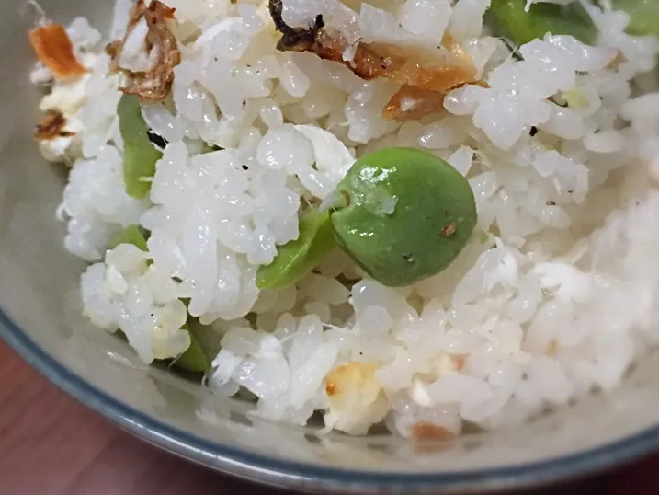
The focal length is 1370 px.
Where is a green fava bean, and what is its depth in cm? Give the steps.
Location: (403, 214)
Edge pixels: (332, 222), (475, 207)
Apparent size = sqrt((475 - 332)^2 + (222 - 207)^2) = 144 px
Real size ≈ 2.1 cm
Distance = focal length * real size / apparent size = 1370 * 2.1 / 144 = 20.0 cm
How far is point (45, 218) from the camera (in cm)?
22.9
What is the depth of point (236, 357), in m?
0.208
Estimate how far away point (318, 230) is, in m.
0.204
